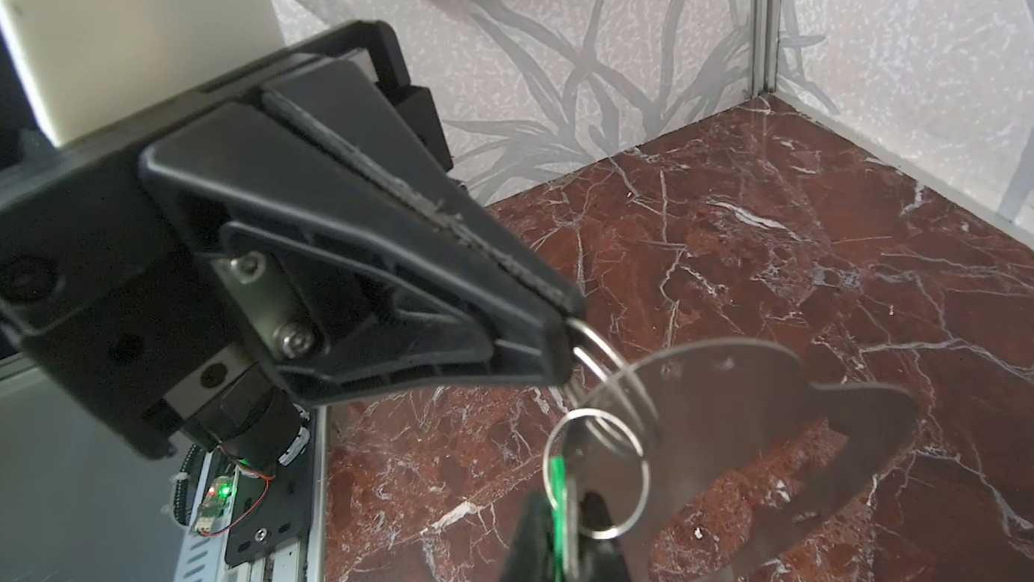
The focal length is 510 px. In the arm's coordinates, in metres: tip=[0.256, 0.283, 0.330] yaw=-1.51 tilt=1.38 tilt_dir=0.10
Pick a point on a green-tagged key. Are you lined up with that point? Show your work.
Green-tagged key: at (558, 485)
Where the gripper would land if it went straight down: below the image
Gap right in the image ≈ 0.002 m
Gap up in the image ≈ 0.002 m
Image right, in the arm's axes = (cos(yaw), sin(yaw)) = (cos(-1.51), sin(-1.51)) = (0.061, -0.998)
Image up, in the arm's axes = (-sin(yaw), cos(yaw)) = (0.998, 0.061)
Move = gap right · image right + gap up · image up = 0.002 · (0.061, -0.998) + 0.002 · (0.998, 0.061) = (0.002, -0.002) m
Goal = tip + move = (0.256, 0.283) + (0.002, -0.002) = (0.258, 0.281) m
Distance to move = √(0.002² + (-0.002)²) = 0.003 m
Lined up (within 0.02 m)? 0.003 < 0.02, so yes
